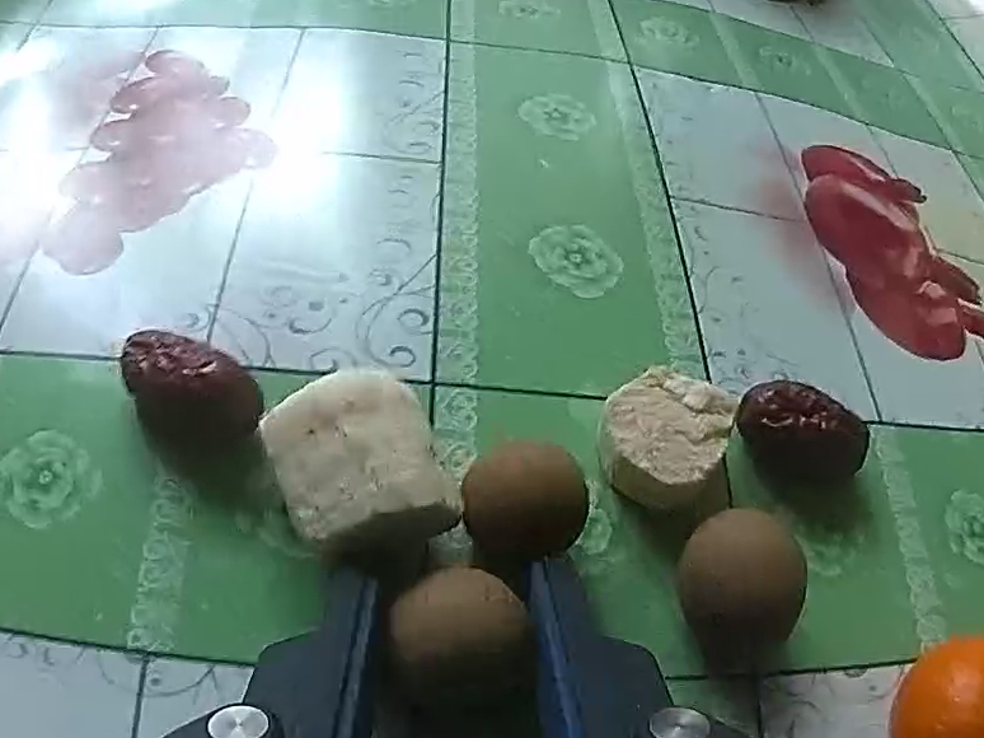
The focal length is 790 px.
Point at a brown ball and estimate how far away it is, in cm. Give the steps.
Location: (521, 491)
Endpoints: (463, 501), (587, 501)
Size in the image = 587 - 463 = 124 px
Physical size ~ 2.1 cm
Depth = focal length * physical size / size in the image = 790 * 2.1 / 124 = 13.4 cm
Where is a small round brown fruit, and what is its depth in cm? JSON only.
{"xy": [740, 573], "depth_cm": 12.2}
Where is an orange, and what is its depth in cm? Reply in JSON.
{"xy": [966, 705], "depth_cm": 10.5}
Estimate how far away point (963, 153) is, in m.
0.26
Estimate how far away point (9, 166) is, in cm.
17.9
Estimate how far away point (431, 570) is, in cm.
12.7
